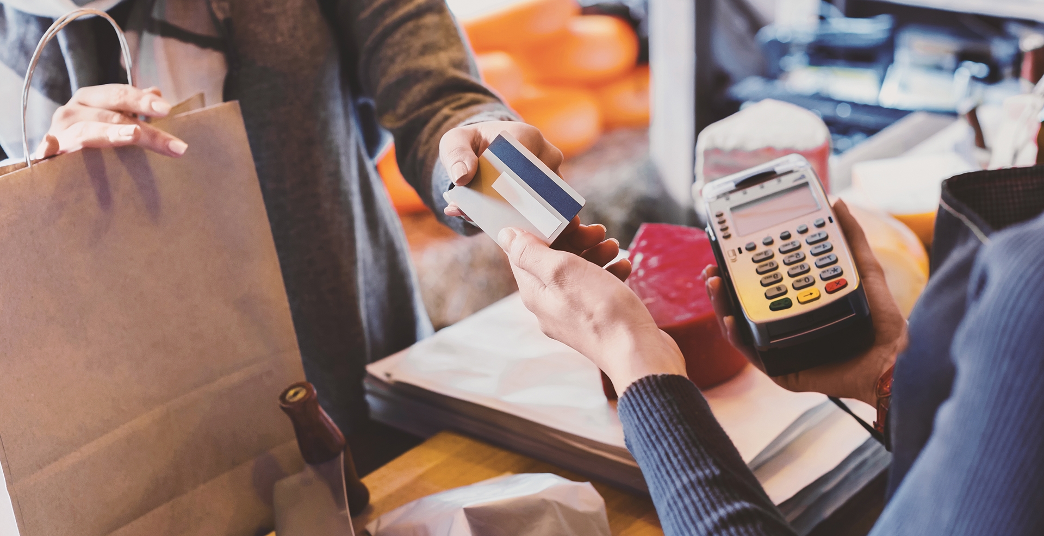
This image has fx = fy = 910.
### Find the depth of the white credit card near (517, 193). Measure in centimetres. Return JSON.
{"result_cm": 59.8}

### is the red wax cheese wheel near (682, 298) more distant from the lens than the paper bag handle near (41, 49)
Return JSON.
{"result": true}

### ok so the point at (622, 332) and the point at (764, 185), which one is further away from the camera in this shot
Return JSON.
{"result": "point at (764, 185)"}

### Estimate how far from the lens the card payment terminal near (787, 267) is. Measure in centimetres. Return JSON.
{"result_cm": 63.3}

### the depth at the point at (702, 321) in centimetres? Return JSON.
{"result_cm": 70.5}

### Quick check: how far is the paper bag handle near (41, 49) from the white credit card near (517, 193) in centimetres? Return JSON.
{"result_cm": 30.7}

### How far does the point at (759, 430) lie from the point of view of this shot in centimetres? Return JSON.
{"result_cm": 67.0}

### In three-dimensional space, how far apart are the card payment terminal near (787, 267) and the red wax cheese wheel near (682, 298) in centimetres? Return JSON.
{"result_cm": 11.1}

